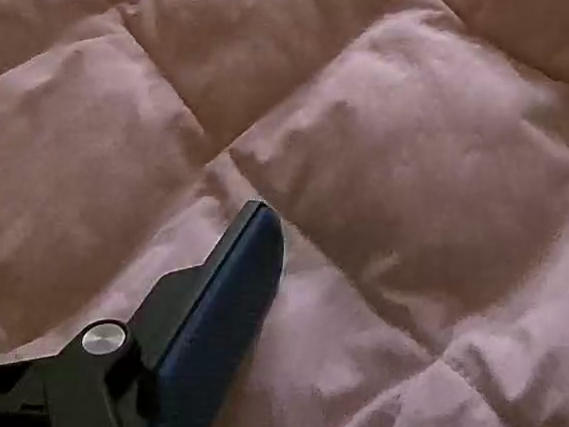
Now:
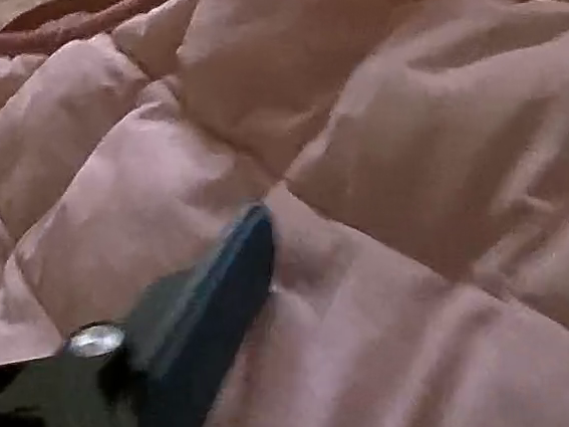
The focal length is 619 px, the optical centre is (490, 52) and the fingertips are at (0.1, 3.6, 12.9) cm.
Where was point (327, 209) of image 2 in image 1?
out of view
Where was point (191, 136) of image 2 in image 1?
[495, 54]
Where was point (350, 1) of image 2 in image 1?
out of view
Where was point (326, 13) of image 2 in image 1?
out of view
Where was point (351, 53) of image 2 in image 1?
out of view
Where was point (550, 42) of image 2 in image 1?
out of view
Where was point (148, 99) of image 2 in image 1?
[420, 6]
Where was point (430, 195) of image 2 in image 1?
out of view
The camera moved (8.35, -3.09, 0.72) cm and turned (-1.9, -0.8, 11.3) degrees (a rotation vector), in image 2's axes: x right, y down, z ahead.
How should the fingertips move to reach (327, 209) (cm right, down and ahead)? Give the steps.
In image 1: out of view, so can't triangulate
Depth ≈ 13.4 cm
Right of the camera ≈ -3.7 cm
Down from the camera ≈ 3.6 cm
From the fingertips = (right, down, depth) - fingertips = (-3.7, 3.6, 13.4) - (0.1, 3.6, 12.9) = (-3.8, 0.0, 0.5) cm
Is that point where the fingertips would close? maybe
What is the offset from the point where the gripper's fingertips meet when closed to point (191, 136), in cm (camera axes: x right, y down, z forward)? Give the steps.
In image 1: (495, 54)
Lens distortion: too large to triangulate
Depth ≈ 15.7 cm
Right of the camera ≈ -8.4 cm
Down from the camera ≈ 2.3 cm
From the fingertips = (right, down, depth) - fingertips = (-8.4, 2.3, 15.7) - (0.1, 3.6, 12.9) = (-8.5, -1.3, 2.8) cm
Is that point where the fingertips would close? no
